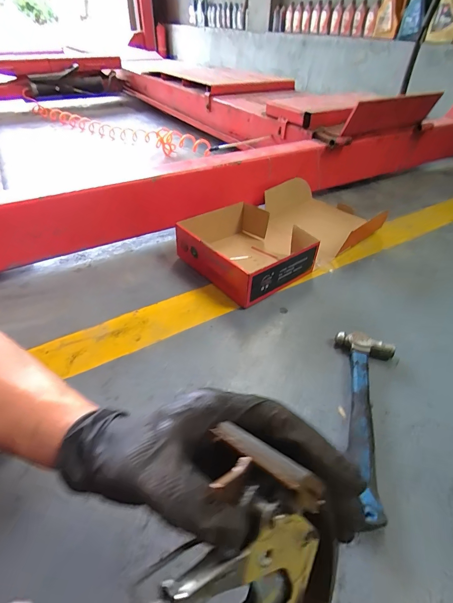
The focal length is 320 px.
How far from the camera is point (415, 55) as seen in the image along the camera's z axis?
204.0cm

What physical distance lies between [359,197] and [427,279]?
0.483m

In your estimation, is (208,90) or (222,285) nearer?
(222,285)

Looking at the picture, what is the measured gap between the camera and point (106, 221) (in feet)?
2.403

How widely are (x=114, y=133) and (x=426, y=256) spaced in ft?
4.963

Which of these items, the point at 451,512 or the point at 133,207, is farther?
the point at 133,207

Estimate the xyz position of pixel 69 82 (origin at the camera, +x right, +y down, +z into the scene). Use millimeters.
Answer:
(-916, -1283, 1853)

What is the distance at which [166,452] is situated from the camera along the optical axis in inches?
6.55

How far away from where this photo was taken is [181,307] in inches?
26.62

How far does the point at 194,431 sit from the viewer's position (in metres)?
0.180

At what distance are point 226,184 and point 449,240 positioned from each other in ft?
2.069

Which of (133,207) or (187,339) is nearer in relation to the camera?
(187,339)

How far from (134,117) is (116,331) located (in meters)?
1.829

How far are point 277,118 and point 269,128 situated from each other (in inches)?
1.80

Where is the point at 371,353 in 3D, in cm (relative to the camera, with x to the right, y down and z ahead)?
(26.4, 9.5, 57.8)

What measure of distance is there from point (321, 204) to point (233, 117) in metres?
0.639

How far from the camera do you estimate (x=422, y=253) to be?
838 millimetres

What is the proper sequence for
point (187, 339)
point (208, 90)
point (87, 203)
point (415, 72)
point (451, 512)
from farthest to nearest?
point (415, 72)
point (208, 90)
point (87, 203)
point (187, 339)
point (451, 512)

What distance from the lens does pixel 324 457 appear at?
16.8 centimetres

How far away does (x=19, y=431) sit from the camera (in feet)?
0.750

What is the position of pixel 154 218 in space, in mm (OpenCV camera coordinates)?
(-174, -203, 773)

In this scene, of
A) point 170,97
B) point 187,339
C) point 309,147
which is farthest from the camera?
point 170,97

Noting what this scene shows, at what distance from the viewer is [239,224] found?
2.948ft
